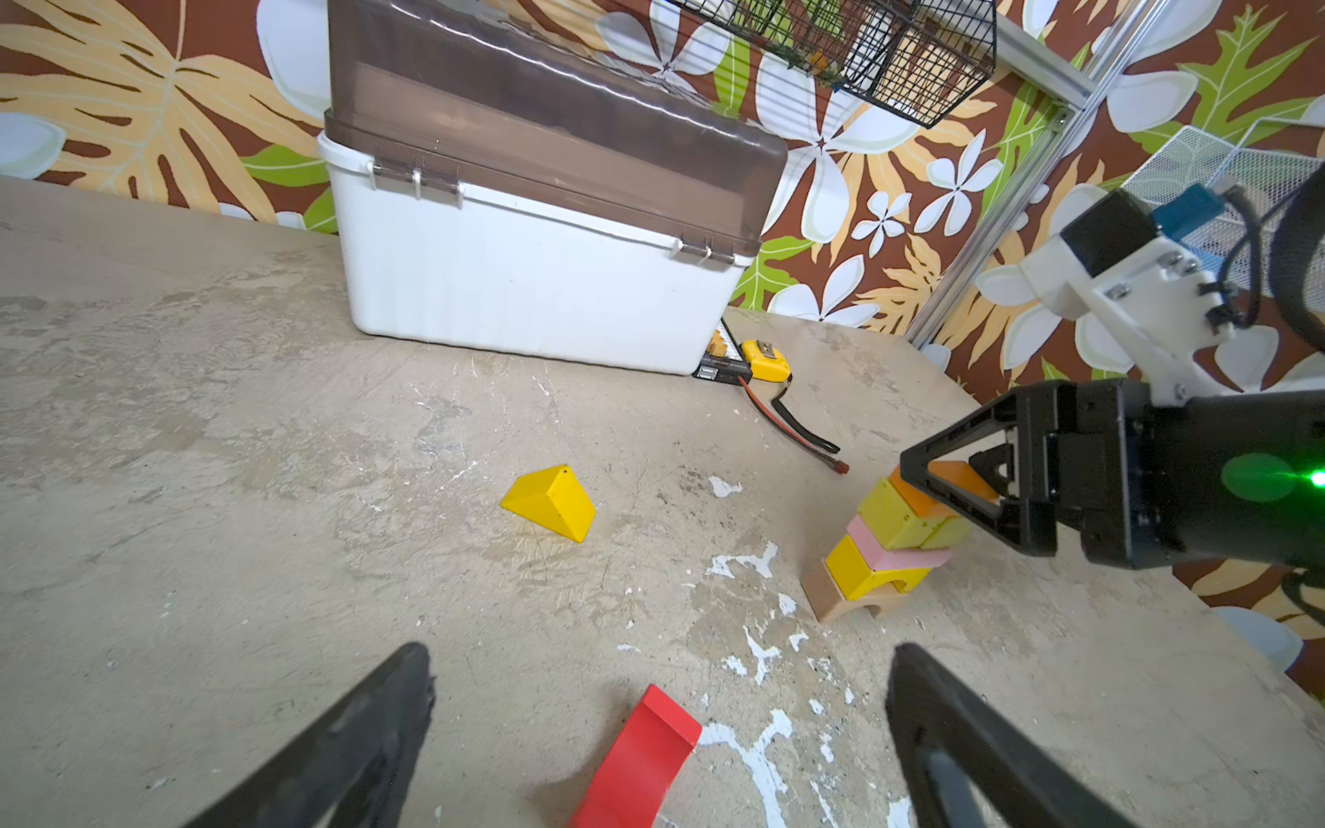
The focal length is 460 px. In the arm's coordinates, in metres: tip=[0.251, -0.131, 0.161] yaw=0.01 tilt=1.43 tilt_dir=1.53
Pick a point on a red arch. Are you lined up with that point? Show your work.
Red arch: pixel (639, 760)
Where the gripper would land if lowered vertically: below the image
Gap right in the image ≈ 0.040 m
Gap up in the image ≈ 0.038 m
Image right, in the arm's axes = (cos(yaw), sin(yaw)) = (cos(0.01), sin(0.01)) = (1.000, 0.010)
Image up, in the arm's axes = (-sin(yaw), cos(yaw)) = (-0.010, 1.000)
Move = gap right × image right + gap up × image up = 0.040 × (1.000, 0.010) + 0.038 × (-0.010, 1.000) = (0.040, 0.038) m
Target = tip + move = (0.251, -0.131) + (0.040, 0.038) = (0.291, -0.093) m
Distance to move = √(0.040² + 0.038²) = 0.055 m
Lined up (within 0.02 m)? 0.055 ≥ 0.02, so no
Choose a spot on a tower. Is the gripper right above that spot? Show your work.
Tower: pixel (885, 546)
Where the gripper would land if lowered vertically: below the image
Gap right in the image ≈ 0.168 m
Gap up in the image ≈ 0.129 m
Image right, in the arm's axes = (cos(yaw), sin(yaw)) = (cos(0.01), sin(0.01)) = (1.000, 0.010)
Image up, in the arm's axes = (-sin(yaw), cos(yaw)) = (-0.010, 1.000)
Move = gap right × image right + gap up × image up = 0.168 × (1.000, 0.010) + 0.129 × (-0.010, 1.000) = (0.167, 0.131) m
Target = tip + move = (0.251, -0.131) + (0.167, 0.131) = (0.418, 0.000) m
Distance to move = √(0.167² + 0.131²) = 0.212 m
Lined up (within 0.02 m)? 0.212 ≥ 0.02, so no
